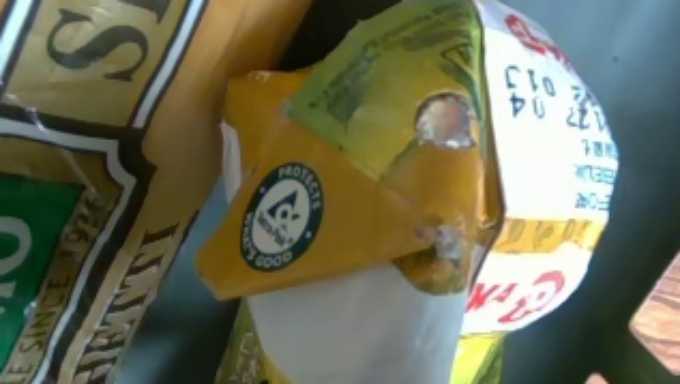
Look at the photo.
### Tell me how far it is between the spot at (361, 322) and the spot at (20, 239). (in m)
0.04 m

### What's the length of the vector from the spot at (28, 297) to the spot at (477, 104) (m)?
0.05 m

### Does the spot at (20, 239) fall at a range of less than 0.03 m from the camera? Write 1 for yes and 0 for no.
0

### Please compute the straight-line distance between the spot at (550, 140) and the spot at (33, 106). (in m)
0.05 m

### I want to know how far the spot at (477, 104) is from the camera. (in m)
0.07 m

